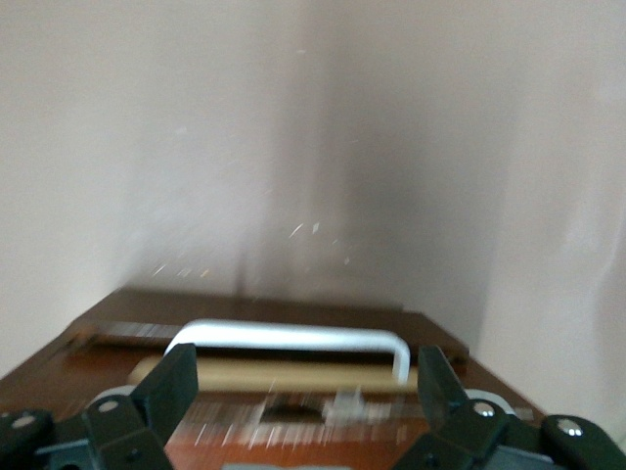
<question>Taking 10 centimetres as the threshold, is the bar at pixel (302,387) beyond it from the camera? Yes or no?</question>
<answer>Yes.</answer>
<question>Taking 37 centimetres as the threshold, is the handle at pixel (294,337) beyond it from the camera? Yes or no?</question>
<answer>No.</answer>
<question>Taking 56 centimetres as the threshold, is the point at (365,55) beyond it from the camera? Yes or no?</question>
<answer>No.</answer>
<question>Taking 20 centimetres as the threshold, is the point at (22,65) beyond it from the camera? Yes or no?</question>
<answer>Yes.</answer>
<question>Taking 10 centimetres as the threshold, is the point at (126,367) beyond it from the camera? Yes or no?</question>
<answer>Yes.</answer>
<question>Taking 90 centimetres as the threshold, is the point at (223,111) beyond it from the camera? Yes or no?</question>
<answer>No.</answer>
